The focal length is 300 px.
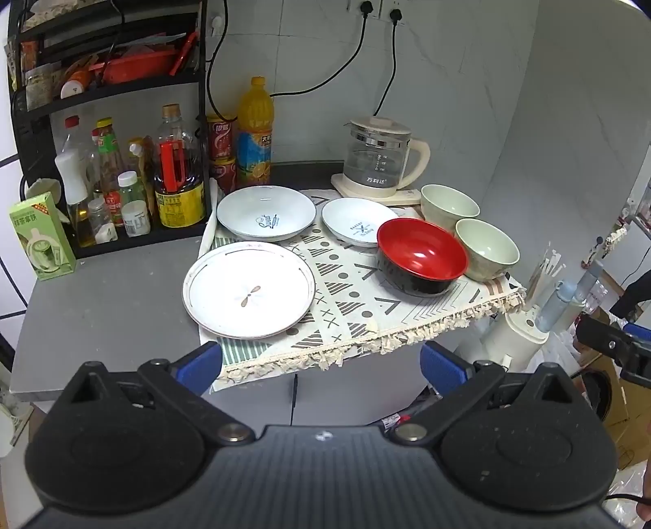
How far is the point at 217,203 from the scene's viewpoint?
1.914 ft

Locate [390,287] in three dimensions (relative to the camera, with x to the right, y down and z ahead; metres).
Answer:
(0.117, 0.029, 0.512)

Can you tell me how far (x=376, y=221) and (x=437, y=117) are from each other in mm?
482

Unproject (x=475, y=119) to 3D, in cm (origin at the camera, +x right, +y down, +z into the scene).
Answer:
(54.4, -53.5, 87.8)

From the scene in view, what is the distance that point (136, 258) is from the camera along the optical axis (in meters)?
0.49

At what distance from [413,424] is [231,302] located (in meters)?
0.41

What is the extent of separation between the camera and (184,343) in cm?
38.3

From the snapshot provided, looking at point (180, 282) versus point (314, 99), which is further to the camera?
point (314, 99)

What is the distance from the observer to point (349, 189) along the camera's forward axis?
2.329 feet

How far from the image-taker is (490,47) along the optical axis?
0.68 meters

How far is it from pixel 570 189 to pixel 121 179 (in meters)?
1.31

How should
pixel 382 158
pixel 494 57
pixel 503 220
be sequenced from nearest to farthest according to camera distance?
pixel 382 158, pixel 494 57, pixel 503 220

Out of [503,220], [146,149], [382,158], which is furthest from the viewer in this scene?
[503,220]

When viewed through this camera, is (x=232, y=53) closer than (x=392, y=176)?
Yes

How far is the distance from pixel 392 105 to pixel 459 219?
395mm

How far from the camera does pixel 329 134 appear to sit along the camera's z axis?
749mm

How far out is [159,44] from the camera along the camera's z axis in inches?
14.04

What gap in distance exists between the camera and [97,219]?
0.44m

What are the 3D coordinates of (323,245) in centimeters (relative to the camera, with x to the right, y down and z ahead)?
(0.2, -4.8, 57.4)

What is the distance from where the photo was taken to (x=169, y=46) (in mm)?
368

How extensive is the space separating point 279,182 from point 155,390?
0.70m

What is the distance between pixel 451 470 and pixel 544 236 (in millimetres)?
1244

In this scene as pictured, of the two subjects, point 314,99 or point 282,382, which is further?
point 314,99
